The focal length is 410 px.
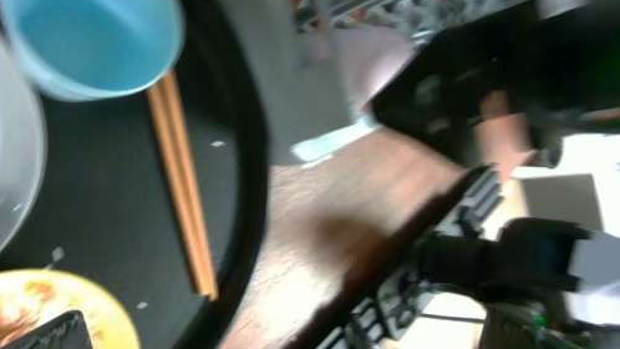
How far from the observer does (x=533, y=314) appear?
341 mm

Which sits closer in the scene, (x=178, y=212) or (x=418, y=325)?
(x=178, y=212)

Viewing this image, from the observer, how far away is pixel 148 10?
8.29 inches

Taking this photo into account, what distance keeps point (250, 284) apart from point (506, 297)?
22.8cm

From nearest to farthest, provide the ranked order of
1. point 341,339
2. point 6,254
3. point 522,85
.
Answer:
point 522,85
point 6,254
point 341,339

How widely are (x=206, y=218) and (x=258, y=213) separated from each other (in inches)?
1.67

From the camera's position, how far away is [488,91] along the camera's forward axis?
0.665 ft

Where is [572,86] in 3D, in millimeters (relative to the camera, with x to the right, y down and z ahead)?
(119, -40, 190)

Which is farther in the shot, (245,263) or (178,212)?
(245,263)

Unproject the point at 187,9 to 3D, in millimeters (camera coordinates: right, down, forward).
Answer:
(-91, -122, 297)

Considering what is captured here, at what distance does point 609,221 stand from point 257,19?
2.43 metres

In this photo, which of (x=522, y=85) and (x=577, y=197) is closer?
(x=522, y=85)

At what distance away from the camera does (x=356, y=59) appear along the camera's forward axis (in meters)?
0.29

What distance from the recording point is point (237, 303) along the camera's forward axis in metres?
0.31

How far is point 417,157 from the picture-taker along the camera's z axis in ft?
1.62

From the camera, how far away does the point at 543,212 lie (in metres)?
2.30

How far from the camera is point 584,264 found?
32.4 cm

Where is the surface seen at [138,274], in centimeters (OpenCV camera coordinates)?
(-11.9, 7.0, 27.3)

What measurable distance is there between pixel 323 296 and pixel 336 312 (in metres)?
0.03

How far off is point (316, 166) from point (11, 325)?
263 millimetres

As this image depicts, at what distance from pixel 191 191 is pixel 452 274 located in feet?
0.91

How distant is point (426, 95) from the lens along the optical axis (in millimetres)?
215

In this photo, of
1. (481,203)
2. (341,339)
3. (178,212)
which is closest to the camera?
(178,212)
